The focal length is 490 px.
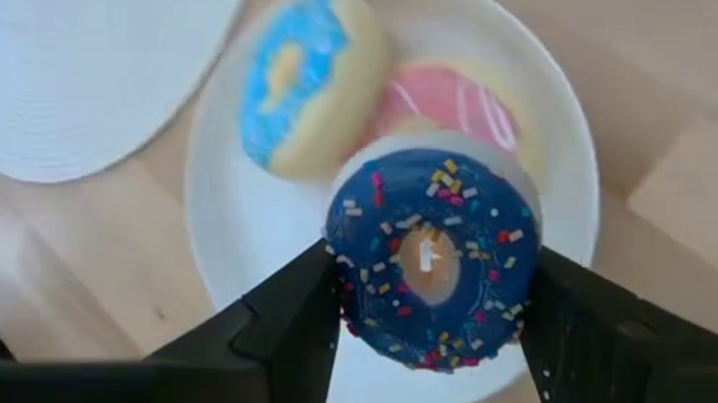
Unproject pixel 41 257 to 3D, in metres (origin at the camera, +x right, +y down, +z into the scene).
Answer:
(-0.220, 0.038, 0.350)

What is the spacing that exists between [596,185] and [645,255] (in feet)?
0.14

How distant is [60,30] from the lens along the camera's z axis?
32.4 cm

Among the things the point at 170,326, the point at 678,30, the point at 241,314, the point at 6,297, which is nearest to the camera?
the point at 241,314

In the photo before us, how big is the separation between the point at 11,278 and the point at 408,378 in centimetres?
31.3

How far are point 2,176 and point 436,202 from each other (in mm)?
391

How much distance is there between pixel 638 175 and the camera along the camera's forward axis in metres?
0.18

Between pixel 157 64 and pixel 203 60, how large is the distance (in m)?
0.04

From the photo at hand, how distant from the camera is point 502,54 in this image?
0.614 ft

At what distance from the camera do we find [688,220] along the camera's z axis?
0.18m

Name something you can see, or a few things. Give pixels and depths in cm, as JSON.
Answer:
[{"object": "white plate", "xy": [569, 193], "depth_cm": 17.5}]

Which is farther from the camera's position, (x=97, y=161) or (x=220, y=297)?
(x=97, y=161)

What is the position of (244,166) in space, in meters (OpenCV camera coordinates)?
(-0.060, -0.019, 0.260)

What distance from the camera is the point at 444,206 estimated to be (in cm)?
8.2

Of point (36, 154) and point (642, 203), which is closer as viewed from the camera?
point (642, 203)

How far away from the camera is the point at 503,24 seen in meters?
0.18

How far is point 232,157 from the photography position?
0.854ft

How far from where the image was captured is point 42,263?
350 mm
